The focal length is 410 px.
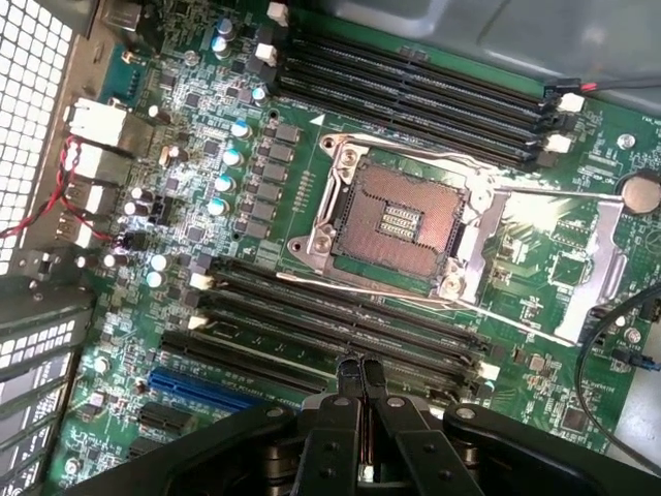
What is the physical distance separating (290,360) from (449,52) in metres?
0.18

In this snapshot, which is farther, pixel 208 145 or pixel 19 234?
pixel 208 145

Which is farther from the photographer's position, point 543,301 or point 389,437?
point 543,301

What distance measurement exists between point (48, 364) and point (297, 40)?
20.3cm

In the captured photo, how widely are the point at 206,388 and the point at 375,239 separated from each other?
0.385 feet

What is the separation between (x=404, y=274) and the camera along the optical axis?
0.21m

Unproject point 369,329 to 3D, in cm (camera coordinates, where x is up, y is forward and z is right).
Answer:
(-4.0, 21.0, 2.0)

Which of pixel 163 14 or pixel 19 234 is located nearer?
pixel 19 234

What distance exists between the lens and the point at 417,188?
0.21 m

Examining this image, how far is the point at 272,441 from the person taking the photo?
96 millimetres

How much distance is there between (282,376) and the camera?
0.21 meters

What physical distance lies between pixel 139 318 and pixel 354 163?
141 mm

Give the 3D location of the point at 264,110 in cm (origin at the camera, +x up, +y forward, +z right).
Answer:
(7.4, 21.2, -3.4)

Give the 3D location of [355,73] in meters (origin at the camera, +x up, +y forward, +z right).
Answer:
(0.091, 0.207, 0.013)

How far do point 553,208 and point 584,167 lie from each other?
2.6cm

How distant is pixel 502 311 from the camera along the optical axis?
0.697 ft

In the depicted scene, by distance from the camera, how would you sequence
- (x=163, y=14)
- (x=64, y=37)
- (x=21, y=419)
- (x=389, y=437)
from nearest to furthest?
1. (x=389, y=437)
2. (x=64, y=37)
3. (x=21, y=419)
4. (x=163, y=14)

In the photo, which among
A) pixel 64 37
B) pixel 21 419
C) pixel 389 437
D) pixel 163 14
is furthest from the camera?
pixel 163 14

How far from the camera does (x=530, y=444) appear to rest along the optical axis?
0.287 feet

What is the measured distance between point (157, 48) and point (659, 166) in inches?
10.50

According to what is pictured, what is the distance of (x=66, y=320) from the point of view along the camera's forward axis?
19.7 centimetres

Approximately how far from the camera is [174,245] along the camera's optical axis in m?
0.22

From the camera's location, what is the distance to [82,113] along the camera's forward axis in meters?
0.18
